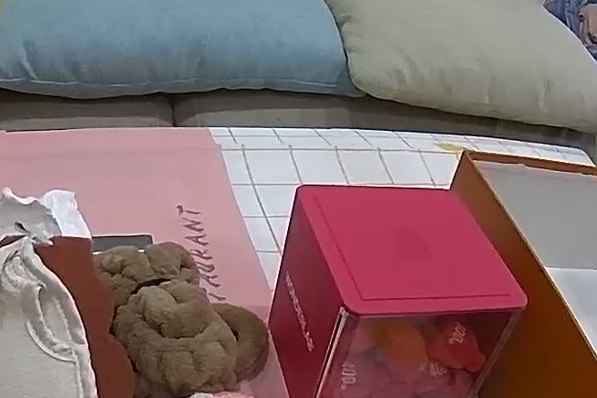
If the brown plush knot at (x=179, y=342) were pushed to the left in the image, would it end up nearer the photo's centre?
no
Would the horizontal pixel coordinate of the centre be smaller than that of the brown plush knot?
no
